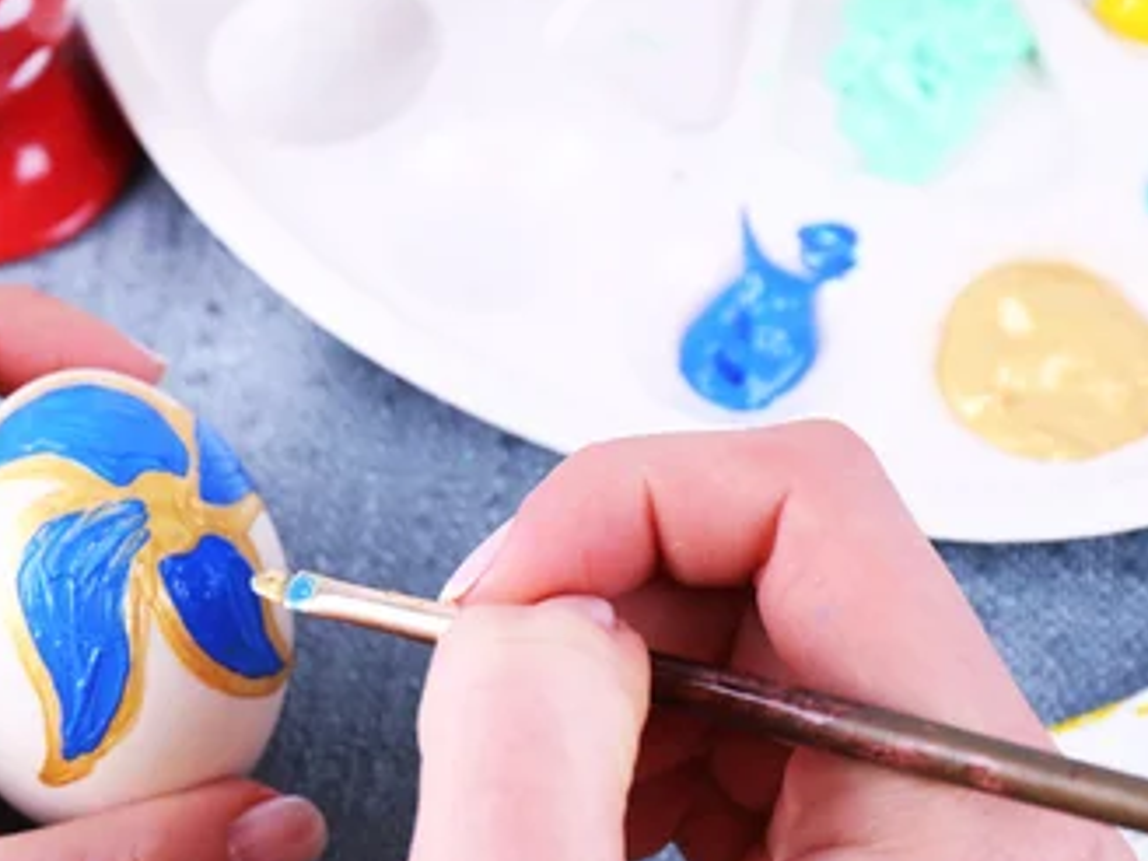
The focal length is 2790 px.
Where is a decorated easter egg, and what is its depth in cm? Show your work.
Location: (103, 600)
Edge pixels: (78, 376), (124, 803)
Apparent size = sqrt((124 - 78)**2 + (803 - 376)**2) = 429 px
True size ~ 5.5 cm
Depth = focal length * true size / apparent size = 2790 * 5.5 / 429 = 35.8 cm
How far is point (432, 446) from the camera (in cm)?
43.3
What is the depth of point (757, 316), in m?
0.42
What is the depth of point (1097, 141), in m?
0.43
